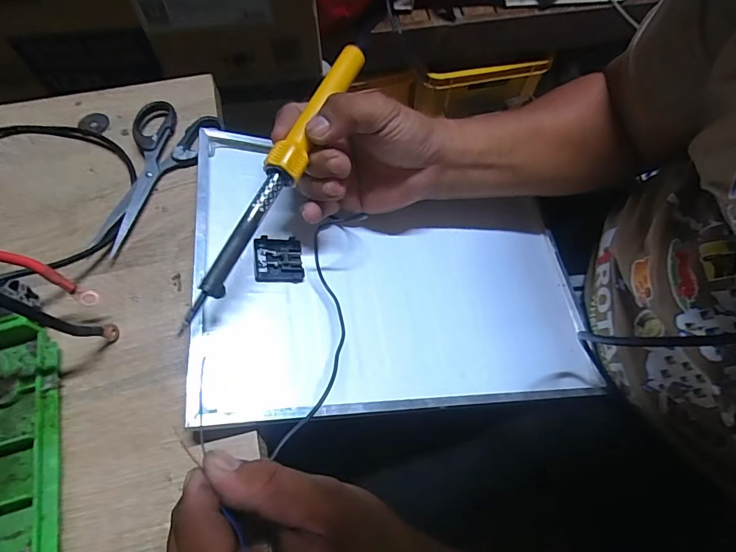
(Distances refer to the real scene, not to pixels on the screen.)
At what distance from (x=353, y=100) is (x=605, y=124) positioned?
0.790 feet

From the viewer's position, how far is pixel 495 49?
3.442 feet

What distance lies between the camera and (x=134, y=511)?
248 mm

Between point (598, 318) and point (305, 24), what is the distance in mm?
477

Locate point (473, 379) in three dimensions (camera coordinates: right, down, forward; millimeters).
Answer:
(84, 82, 341)

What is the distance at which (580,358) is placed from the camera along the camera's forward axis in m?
0.392

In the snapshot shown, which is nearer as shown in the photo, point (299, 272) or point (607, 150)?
point (299, 272)

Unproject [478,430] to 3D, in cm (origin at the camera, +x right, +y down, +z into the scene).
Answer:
(9.4, 13.2, 36.7)

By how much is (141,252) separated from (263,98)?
37.0cm

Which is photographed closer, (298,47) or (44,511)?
(44,511)

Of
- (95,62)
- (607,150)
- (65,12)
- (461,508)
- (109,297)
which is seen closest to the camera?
(109,297)

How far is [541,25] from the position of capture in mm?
1007

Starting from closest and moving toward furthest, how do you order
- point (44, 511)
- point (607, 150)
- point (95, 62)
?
point (44, 511), point (607, 150), point (95, 62)

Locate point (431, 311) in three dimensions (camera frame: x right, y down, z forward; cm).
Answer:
(5.4, 3.1, 36.7)

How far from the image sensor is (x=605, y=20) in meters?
1.019

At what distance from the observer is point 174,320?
298mm

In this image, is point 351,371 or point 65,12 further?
point 65,12

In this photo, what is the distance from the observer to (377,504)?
8.99 inches

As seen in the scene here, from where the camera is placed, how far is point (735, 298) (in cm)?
28.7

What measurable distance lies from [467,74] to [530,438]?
0.992 metres

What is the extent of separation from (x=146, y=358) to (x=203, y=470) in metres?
0.125

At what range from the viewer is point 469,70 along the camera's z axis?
3.584 ft

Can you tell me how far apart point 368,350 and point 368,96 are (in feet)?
0.594
